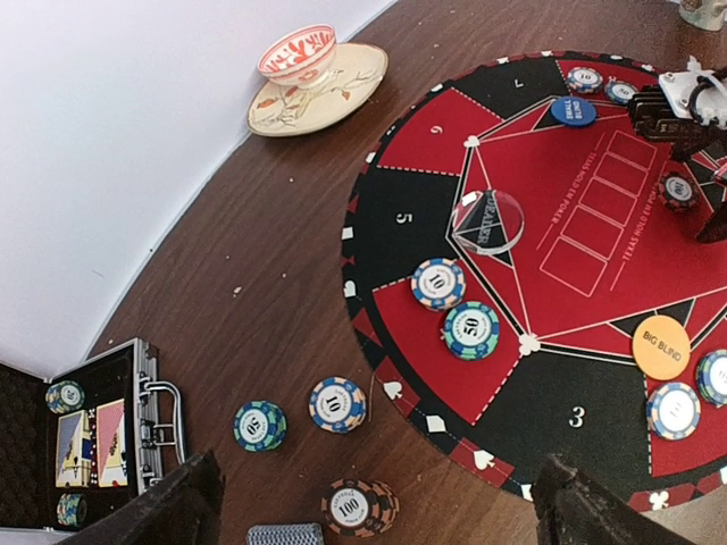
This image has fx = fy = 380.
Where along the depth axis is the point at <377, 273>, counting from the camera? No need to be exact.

It's about 32 cm away.

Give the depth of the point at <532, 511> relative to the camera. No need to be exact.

Close to 21 cm.

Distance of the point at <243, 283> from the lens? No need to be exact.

Somewhere near 37 cm.

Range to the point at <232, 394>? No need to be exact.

It's about 32 cm away.

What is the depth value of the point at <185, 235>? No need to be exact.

I'd say 44 cm.

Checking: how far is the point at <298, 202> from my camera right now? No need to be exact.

40 cm from the camera.

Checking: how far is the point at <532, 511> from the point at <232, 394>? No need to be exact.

The distance is about 26 cm.

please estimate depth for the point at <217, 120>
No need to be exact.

It's 46 cm away.

